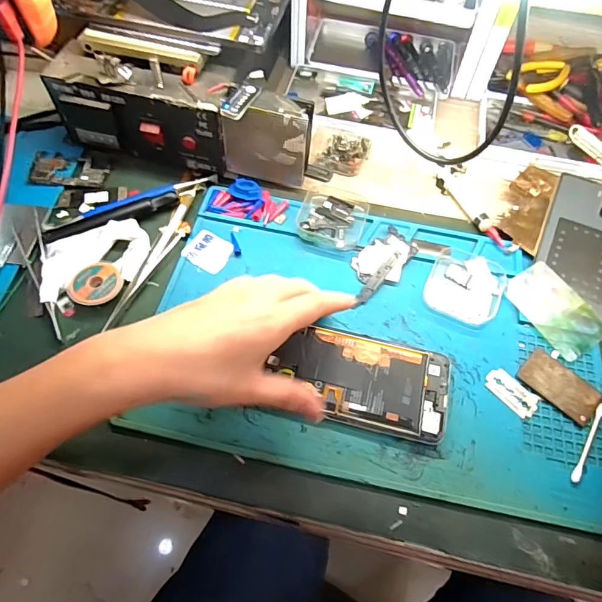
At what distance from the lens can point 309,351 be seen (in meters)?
0.359

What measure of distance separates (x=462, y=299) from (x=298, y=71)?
0.356 meters

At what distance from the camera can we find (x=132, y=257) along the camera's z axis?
398 millimetres

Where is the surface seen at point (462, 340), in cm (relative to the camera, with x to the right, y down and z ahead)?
(13.9, 3.4, 37.8)

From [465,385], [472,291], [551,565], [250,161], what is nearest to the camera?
[551,565]

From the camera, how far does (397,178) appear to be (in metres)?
0.477

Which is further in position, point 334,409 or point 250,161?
point 250,161

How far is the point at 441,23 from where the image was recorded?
48.4 cm

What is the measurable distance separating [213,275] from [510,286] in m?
0.272

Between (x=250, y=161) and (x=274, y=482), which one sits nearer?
(x=274, y=482)

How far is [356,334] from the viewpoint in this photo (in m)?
0.370

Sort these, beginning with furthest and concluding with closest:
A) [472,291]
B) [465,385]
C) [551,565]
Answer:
[472,291] > [465,385] > [551,565]

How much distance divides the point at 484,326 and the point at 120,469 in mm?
315

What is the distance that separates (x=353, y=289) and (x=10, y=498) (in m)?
0.964

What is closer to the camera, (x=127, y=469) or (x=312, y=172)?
(x=127, y=469)

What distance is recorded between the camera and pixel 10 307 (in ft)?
1.256

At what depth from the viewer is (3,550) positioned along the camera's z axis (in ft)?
3.038

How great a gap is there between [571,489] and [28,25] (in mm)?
517

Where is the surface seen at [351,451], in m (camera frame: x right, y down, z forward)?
(0.038, 0.113, 0.328)

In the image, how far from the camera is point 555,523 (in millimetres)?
308

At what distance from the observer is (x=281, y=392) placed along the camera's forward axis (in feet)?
0.982

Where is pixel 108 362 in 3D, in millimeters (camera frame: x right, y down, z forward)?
(-110, 35, 254)

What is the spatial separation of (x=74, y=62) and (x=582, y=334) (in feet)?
1.697
